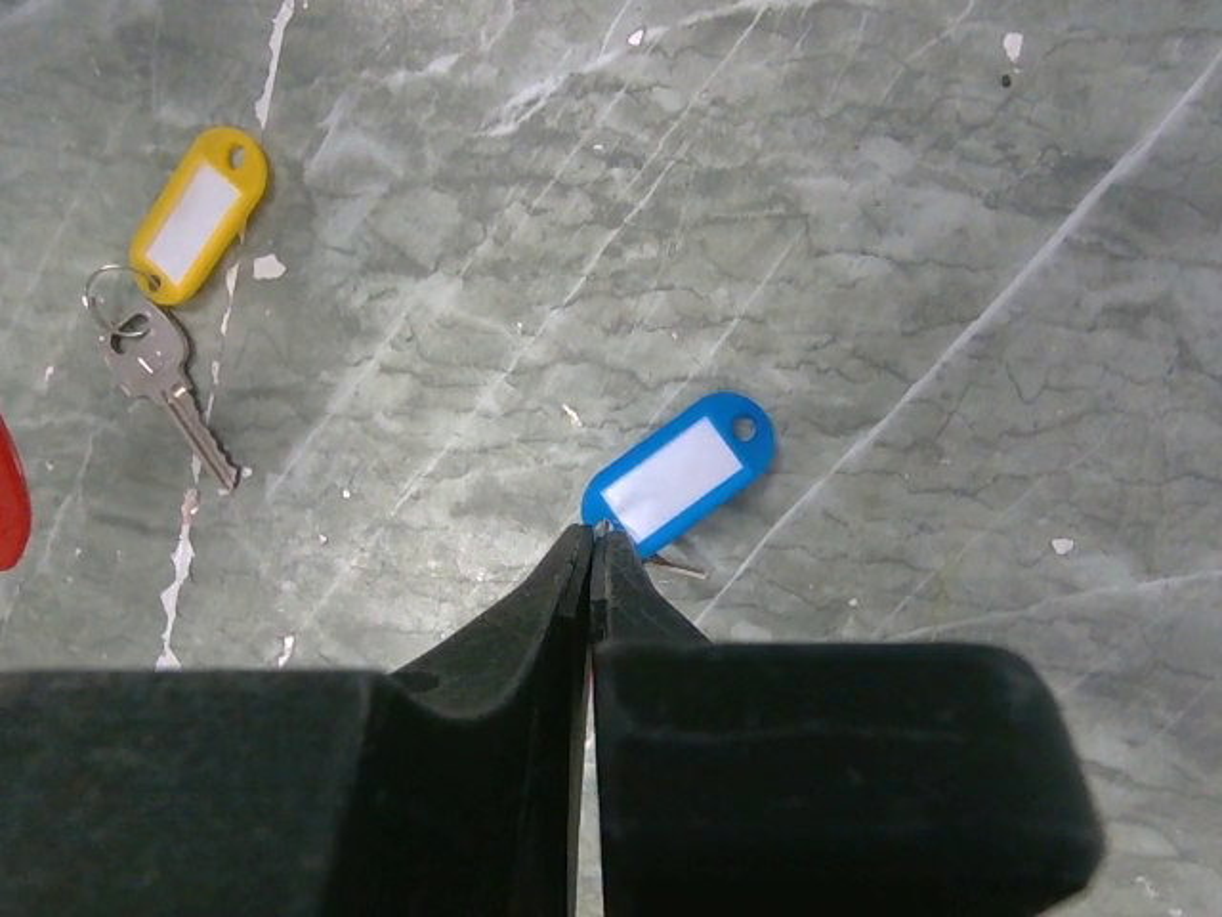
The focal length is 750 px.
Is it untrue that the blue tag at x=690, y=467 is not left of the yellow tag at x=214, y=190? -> No.
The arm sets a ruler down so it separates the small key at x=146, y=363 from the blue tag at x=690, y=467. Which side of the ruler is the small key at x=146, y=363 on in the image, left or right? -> Left.
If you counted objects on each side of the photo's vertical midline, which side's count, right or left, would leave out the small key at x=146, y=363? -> Right.
